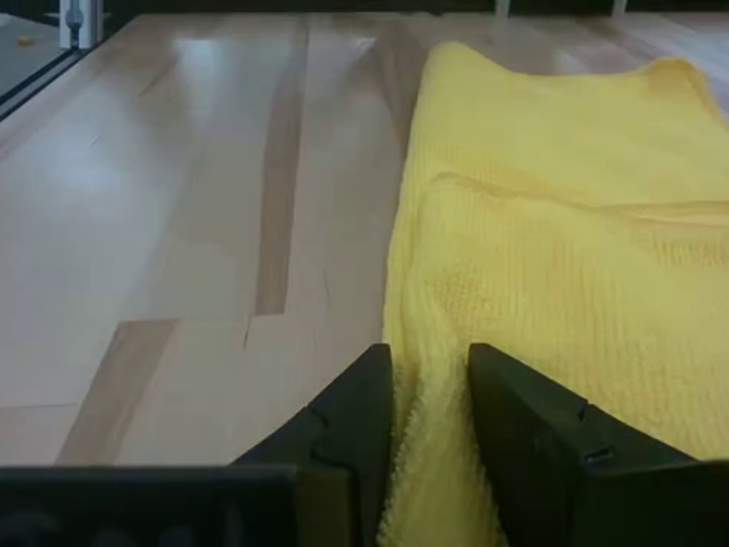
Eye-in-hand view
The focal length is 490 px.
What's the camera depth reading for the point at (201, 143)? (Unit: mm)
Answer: 217
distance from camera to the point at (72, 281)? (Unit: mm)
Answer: 145
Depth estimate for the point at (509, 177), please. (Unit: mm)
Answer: 176
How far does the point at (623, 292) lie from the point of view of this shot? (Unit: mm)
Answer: 125
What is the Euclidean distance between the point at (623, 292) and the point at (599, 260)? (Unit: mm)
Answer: 13
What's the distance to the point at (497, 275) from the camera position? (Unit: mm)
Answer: 131
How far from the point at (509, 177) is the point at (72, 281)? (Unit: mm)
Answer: 145
